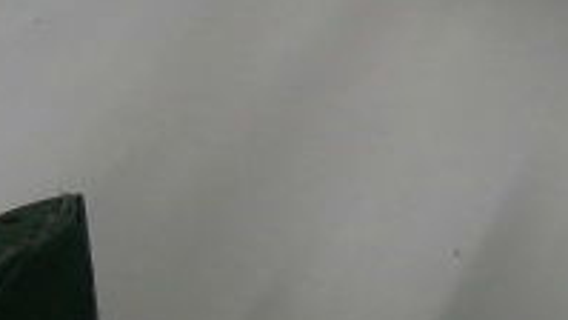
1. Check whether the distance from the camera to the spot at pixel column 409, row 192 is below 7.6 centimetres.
No
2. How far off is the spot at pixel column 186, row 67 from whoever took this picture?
That's 16.8 centimetres.
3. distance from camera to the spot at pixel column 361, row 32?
Its depth is about 17.3 centimetres.
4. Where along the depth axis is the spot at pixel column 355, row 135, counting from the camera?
Roughly 15.8 centimetres.
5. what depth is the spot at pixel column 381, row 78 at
Somewhere near 16.6 centimetres.
